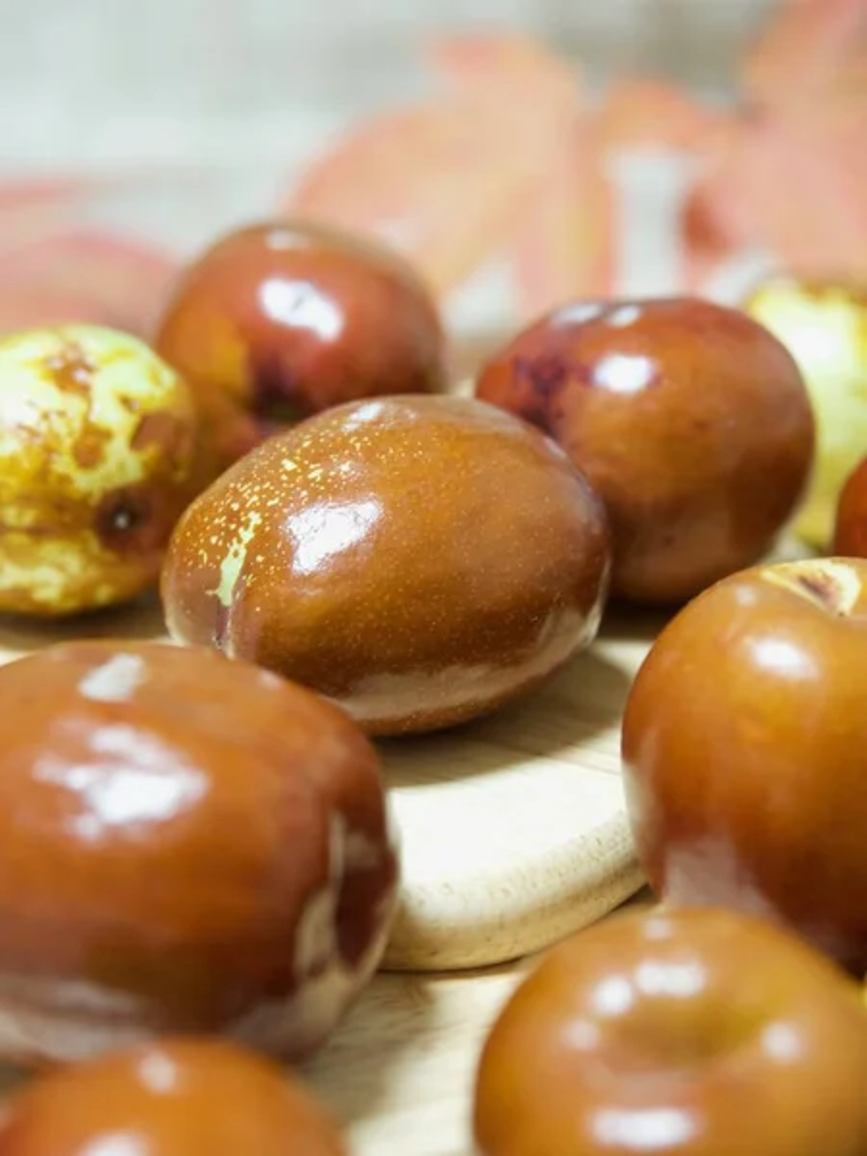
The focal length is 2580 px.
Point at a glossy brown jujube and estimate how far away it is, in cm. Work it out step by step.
Pixel: (397, 559)
Edge pixels: (166, 567), (605, 555)
Apparent size = √((605 − 166)² + (567 − 555)²) = 439 px
Physical size ≈ 3.5 cm
Depth = focal length × physical size / apparent size = 2580 × 3.5 / 439 = 20.6 cm
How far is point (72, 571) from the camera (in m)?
0.224
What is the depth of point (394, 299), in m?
0.243
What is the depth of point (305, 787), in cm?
17.7
